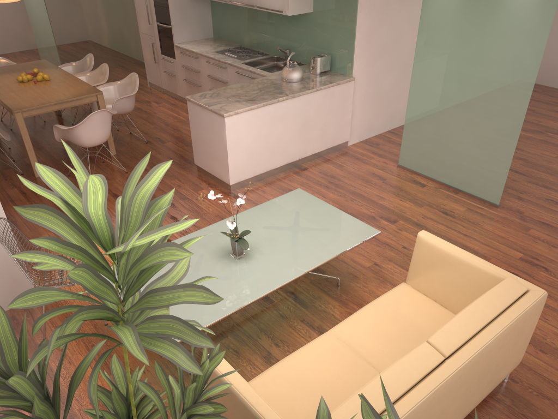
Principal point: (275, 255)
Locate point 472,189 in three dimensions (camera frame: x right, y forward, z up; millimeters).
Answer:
(2132, 5197, 726)

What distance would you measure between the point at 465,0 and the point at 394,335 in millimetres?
3410

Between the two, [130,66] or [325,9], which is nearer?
[325,9]

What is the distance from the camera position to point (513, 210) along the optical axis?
4.99 metres

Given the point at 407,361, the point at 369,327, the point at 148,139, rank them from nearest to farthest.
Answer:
1. the point at 407,361
2. the point at 369,327
3. the point at 148,139

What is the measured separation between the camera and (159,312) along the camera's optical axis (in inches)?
67.2

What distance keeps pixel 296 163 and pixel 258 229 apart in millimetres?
2397

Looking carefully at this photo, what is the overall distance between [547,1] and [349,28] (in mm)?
2200

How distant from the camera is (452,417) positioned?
2.59 metres

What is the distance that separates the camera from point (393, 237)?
4.62m

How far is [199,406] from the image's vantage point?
1.59 m

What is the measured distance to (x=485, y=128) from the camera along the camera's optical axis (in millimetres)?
4822

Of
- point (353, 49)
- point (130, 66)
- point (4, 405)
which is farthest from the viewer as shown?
point (130, 66)

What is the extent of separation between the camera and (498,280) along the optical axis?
287 cm

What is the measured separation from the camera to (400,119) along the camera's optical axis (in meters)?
6.88

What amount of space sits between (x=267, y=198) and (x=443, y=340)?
3.20m

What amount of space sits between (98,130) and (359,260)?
10.5 ft

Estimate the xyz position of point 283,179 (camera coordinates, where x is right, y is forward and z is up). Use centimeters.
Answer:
(9, 563, 89)

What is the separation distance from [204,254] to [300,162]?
283 cm

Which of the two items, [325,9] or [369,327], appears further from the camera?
[325,9]

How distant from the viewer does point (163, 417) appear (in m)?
1.74

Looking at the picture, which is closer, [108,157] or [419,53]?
[419,53]

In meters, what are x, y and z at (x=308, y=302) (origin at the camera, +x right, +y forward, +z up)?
(0.27, 3.88, -0.37)
